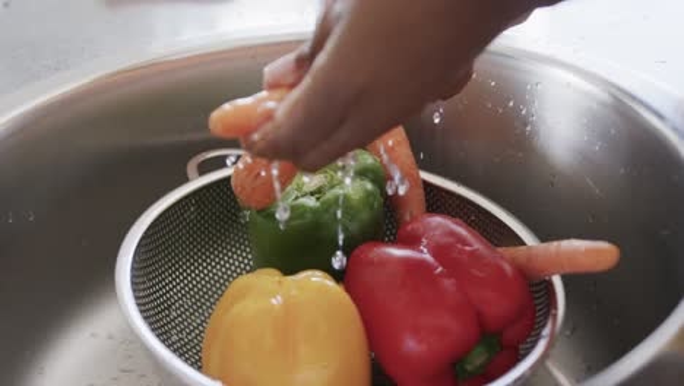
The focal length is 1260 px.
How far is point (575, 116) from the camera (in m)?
0.826
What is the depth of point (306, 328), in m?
0.687
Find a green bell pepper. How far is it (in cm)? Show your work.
Position in the image: (320, 217)
Endpoints: (253, 259), (385, 177)
Size in the image = √((385 - 253)² + (259 - 177)²) = 155 px
Actual size ≈ 9.4 cm
Distance from the camera = focal length · actual size / size in the image = 1260 · 9.4 / 155 = 76.4 cm
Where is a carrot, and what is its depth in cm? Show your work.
Position in the image: (563, 258)
Endpoints: (507, 259), (618, 255)
Size in the image = √((618 - 507)² + (259 - 255)²) = 111 px
Actual size ≈ 6.4 cm
Distance from the camera = focal length · actual size / size in the image = 1260 · 6.4 / 111 = 72.6 cm
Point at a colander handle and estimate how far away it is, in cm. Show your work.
Position in the image: (209, 155)
Endpoints: (186, 170), (241, 149)
Size in the image = √((241 - 186)² + (170 - 149)²) = 59 px
Actual size ≈ 4.0 cm
Distance from the camera = focal length · actual size / size in the image = 1260 · 4.0 / 59 = 85.4 cm
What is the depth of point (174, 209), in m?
0.790
